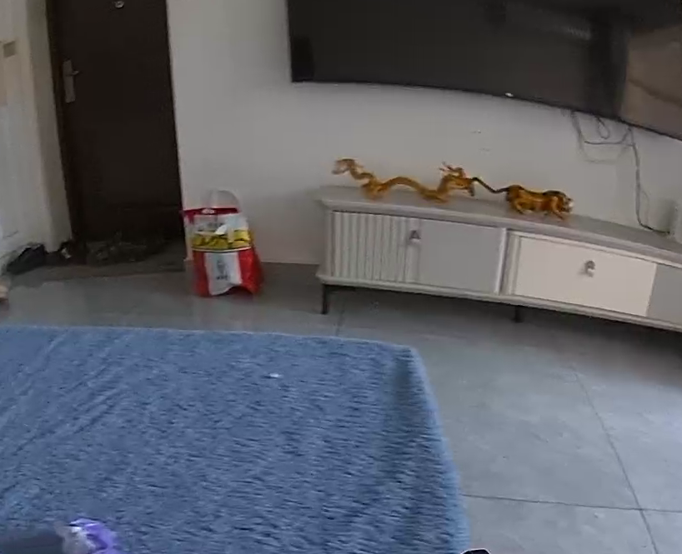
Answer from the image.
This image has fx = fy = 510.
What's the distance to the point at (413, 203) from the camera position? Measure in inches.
67.1 in
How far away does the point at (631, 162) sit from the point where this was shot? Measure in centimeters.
177.5 cm
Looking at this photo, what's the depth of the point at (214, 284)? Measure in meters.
1.892 m
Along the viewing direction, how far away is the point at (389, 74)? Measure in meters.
1.748 m
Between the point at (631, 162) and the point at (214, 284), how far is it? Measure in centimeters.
171.3 cm
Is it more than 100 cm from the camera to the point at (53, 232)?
yes
